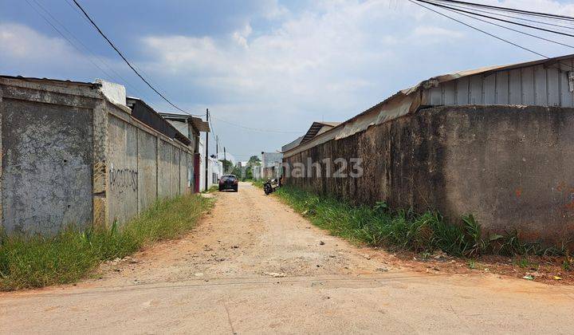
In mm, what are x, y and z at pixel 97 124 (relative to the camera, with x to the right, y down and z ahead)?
(-3148, -709, 5926)

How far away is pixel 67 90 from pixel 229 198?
14452 mm

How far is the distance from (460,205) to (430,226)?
657 millimetres

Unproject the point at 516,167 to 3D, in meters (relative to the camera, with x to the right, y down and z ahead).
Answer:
(4.15, -0.01, 6.43)

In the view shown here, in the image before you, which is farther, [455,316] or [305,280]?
[305,280]

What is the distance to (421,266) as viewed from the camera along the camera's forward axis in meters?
5.69

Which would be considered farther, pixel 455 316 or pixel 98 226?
pixel 98 226

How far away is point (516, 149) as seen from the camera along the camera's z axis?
21.1ft

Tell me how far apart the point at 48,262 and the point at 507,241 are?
7.21 m

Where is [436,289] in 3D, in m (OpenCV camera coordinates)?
(1.92, 1.56, 4.58)

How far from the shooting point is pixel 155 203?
10211 millimetres

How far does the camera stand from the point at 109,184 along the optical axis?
20.5 feet

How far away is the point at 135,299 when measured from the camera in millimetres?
4098

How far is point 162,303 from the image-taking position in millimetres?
3979

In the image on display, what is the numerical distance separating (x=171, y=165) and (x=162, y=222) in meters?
5.58

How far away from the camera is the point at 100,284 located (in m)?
4.66

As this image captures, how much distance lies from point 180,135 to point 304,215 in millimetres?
8419

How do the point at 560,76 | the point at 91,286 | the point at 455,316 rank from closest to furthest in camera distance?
the point at 455,316, the point at 91,286, the point at 560,76

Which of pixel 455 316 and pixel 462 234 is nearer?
pixel 455 316

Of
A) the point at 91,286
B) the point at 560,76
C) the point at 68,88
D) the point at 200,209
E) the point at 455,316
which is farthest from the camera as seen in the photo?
the point at 200,209

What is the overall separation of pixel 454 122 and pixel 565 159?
216 cm

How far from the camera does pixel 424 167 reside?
6812 mm

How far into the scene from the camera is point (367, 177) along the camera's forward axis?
9594 mm
